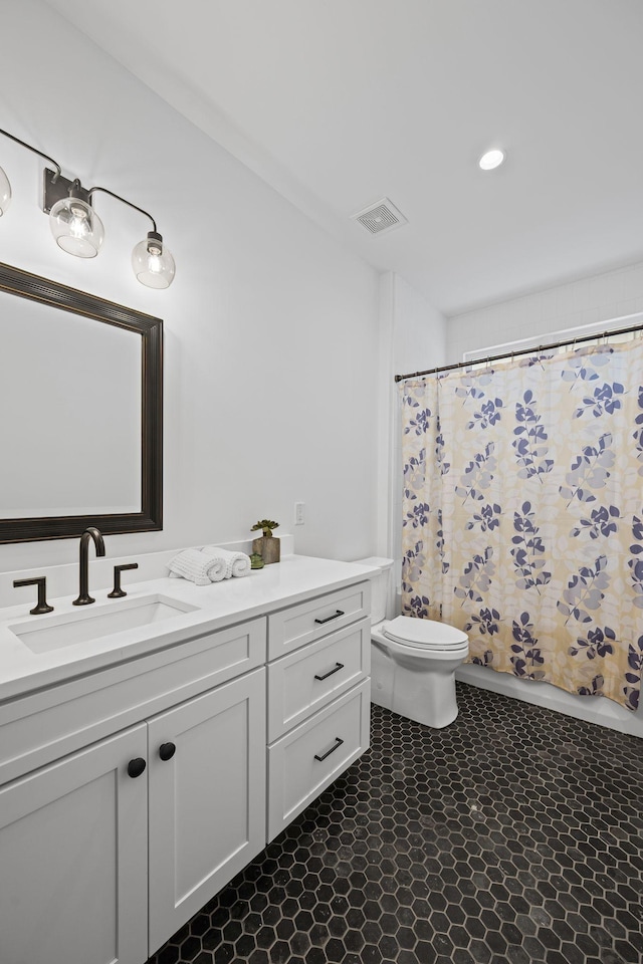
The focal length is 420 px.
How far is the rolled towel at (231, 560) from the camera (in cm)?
155.7
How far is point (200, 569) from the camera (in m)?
1.477
